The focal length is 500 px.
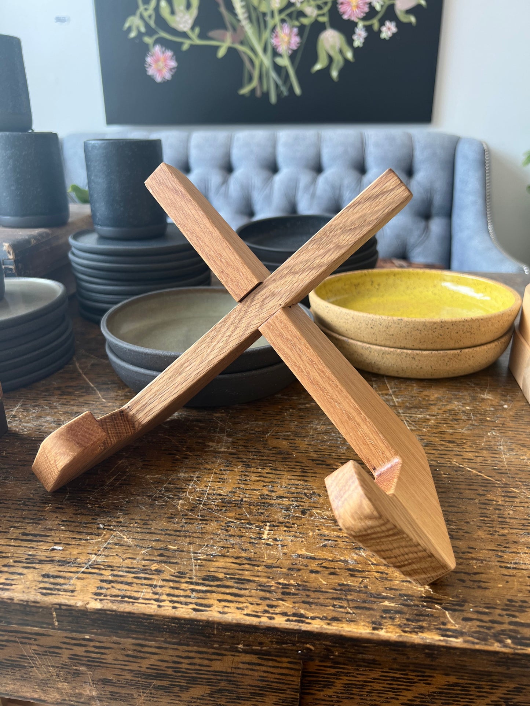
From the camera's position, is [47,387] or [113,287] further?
[113,287]

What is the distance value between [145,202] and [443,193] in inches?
65.2

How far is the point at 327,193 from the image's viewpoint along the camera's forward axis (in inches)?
81.7

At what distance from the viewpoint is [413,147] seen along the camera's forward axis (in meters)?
2.04

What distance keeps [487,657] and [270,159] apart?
6.82 ft

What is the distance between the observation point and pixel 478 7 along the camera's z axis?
2029 millimetres

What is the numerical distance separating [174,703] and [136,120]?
8.12ft

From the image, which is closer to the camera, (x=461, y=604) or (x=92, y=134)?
(x=461, y=604)

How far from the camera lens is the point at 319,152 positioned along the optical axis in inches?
82.0

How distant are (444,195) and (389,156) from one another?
0.27m

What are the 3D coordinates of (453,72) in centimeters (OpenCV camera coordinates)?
(80, -119, 212)

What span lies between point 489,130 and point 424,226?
0.55m

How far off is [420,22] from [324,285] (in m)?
1.93

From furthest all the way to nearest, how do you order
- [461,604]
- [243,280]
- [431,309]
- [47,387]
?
[431,309]
[47,387]
[243,280]
[461,604]

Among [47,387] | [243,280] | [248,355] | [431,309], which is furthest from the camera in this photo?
[431,309]

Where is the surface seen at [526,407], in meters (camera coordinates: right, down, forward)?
(0.28, 0.06, 0.54)

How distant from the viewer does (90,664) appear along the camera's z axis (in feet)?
1.14

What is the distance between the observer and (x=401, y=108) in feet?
7.11

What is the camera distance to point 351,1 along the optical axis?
205 centimetres

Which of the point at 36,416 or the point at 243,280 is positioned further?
the point at 36,416

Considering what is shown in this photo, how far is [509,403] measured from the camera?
1.80 feet

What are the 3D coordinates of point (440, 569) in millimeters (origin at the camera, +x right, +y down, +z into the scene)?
(108, 134, 309)

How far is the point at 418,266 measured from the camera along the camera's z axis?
6.37 feet
